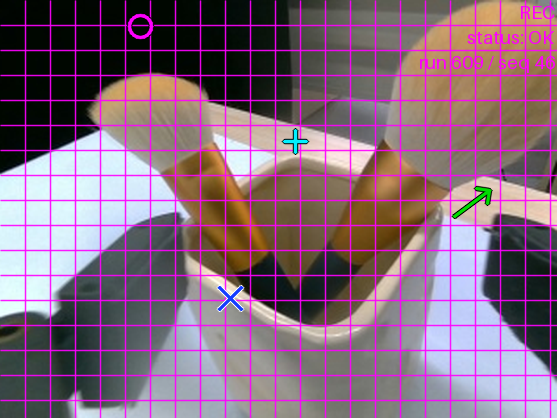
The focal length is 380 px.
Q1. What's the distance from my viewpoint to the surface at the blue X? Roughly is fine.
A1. About 0.12 m

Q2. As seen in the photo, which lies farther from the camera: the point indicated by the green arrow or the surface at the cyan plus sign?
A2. The surface at the cyan plus sign

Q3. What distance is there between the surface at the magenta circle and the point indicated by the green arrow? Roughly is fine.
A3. About 0.87 m

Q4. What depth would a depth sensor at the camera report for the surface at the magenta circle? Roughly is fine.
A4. About 0.90 m

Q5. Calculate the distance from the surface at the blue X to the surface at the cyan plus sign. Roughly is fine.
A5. About 0.36 m

